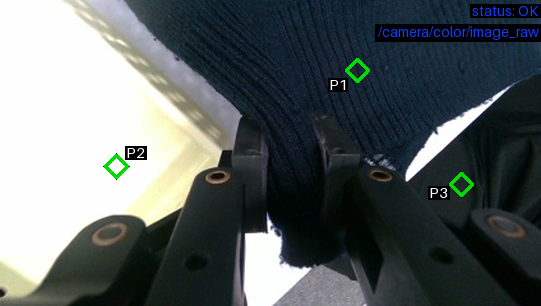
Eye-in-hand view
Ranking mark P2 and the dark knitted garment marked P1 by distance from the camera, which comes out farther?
Mark P2.
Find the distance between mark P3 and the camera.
33.5 centimeters.
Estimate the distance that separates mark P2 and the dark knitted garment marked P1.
17.1 centimeters.
